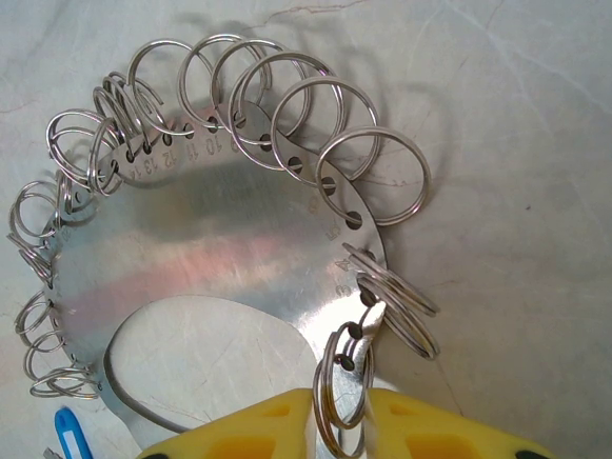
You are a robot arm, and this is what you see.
<question>Distance, please: fingertips to the blue tag at pixel (72,448). (in inches)</question>
<answer>Distance is 7.5 inches.</answer>
